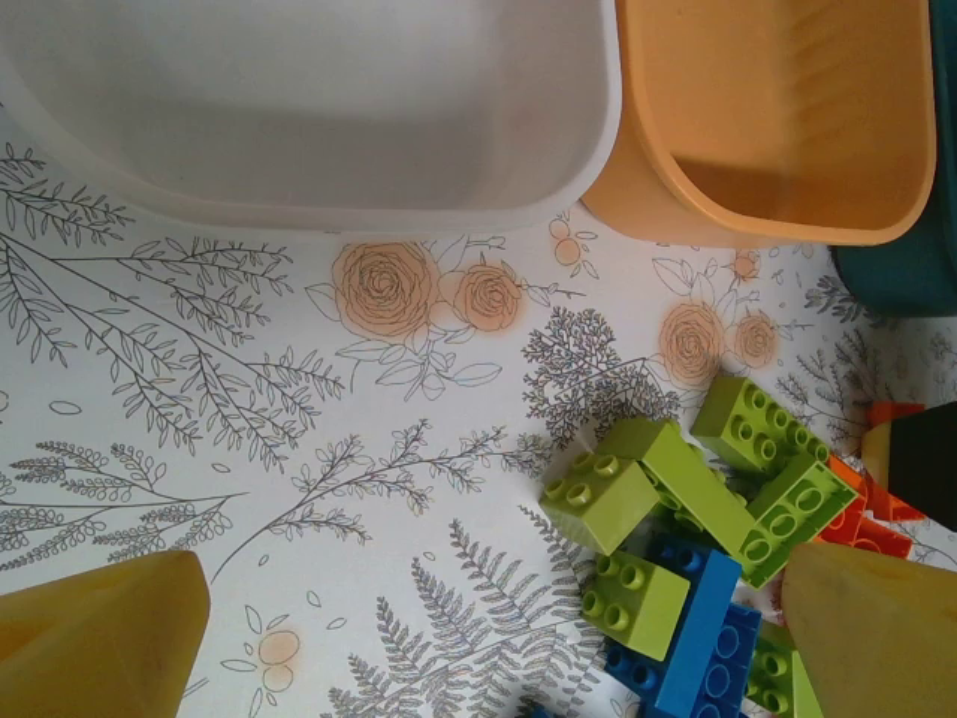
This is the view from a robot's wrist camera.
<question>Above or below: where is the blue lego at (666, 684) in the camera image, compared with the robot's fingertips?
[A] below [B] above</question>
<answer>[A] below</answer>
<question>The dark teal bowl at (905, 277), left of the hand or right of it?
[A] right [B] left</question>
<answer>[A] right</answer>
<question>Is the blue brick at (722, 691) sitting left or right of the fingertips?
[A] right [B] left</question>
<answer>[A] right</answer>
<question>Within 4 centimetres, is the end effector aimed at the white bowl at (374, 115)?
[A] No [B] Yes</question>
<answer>[A] No</answer>
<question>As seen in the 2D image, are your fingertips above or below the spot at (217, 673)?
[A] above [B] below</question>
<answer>[A] above</answer>
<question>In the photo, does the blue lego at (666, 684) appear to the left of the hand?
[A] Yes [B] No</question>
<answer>[B] No</answer>
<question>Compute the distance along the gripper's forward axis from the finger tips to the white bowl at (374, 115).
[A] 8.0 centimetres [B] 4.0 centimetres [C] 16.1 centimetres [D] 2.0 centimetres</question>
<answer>[C] 16.1 centimetres</answer>
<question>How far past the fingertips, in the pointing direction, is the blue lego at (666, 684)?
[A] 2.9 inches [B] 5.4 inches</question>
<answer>[A] 2.9 inches</answer>
